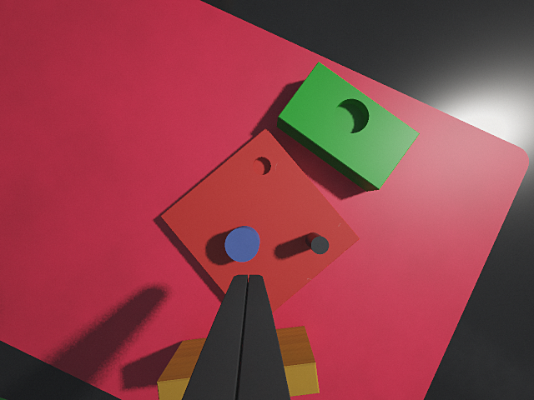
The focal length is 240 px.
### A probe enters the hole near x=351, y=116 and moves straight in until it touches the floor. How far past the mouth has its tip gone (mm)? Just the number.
8

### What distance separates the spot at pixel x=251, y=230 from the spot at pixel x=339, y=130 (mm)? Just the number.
89

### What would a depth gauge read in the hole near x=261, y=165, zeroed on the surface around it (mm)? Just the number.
5

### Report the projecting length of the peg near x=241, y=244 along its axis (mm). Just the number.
16

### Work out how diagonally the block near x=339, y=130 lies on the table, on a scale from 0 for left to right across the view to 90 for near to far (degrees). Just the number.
36

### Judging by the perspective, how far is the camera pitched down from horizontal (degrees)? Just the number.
89

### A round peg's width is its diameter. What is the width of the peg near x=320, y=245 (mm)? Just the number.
11

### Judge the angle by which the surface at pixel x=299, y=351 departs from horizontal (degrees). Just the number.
90

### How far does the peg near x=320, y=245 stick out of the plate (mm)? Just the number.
23

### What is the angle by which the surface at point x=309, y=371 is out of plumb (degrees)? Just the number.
90

